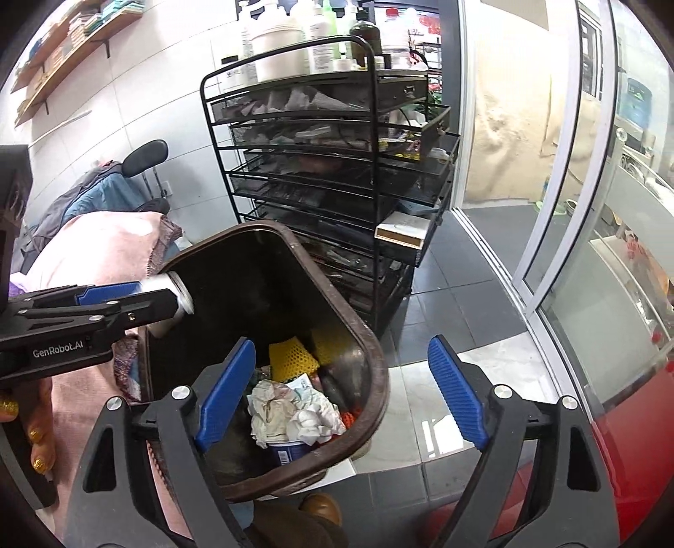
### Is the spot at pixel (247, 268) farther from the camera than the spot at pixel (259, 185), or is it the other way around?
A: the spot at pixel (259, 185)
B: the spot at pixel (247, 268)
A: the spot at pixel (259, 185)

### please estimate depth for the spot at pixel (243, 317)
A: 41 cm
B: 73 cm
A: 41 cm

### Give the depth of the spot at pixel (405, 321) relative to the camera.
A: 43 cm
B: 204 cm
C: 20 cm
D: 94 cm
D: 94 cm

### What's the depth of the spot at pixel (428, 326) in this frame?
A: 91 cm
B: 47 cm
A: 91 cm

